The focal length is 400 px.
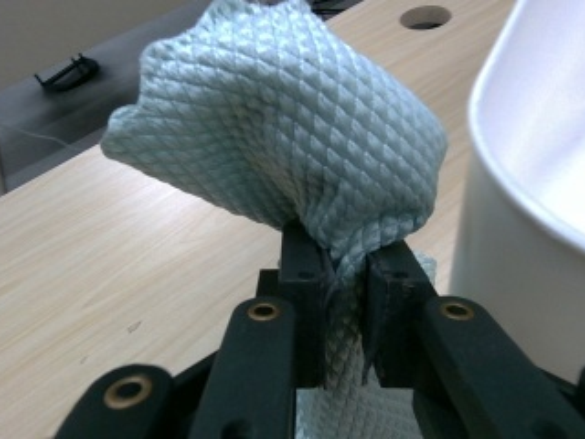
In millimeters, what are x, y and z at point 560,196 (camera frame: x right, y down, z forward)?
(160, -14, 230)

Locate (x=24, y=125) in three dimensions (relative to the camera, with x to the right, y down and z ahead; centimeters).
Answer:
(-117.7, -41.4, 177.4)

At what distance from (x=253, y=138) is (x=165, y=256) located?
0.202 m

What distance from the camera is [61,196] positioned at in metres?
0.333

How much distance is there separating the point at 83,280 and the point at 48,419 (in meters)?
0.087

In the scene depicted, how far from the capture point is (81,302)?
0.259 meters

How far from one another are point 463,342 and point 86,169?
1.183 feet

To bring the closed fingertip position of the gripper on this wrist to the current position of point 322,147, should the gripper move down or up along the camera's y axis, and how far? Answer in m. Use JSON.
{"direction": "up", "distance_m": 0.022}

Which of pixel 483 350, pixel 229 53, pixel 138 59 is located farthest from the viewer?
pixel 138 59

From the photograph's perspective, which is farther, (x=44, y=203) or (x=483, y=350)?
(x=44, y=203)

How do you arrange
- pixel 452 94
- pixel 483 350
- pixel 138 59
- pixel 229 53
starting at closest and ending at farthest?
pixel 483 350 → pixel 229 53 → pixel 452 94 → pixel 138 59

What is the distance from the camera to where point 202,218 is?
0.283m

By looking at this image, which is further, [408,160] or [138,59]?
[138,59]

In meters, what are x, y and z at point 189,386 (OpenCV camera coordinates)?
(-0.017, 0.027, 0.065)

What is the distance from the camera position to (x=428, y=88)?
12.74 inches

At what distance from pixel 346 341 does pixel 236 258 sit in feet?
0.557

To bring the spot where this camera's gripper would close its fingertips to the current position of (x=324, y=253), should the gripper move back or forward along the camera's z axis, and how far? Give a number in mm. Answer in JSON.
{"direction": "back", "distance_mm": 21}

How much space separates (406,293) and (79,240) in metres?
0.284

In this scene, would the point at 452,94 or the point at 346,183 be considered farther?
the point at 452,94

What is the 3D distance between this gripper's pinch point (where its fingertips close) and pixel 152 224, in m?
0.211

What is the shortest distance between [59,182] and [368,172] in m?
0.342

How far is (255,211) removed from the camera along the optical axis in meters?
0.100

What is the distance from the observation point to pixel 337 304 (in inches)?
3.58

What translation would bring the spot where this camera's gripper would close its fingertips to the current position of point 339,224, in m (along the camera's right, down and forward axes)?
(-0.003, -0.007, -0.024)

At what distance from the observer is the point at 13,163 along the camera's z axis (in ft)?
5.229

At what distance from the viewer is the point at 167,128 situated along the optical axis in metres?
0.086

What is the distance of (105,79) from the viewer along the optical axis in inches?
74.97
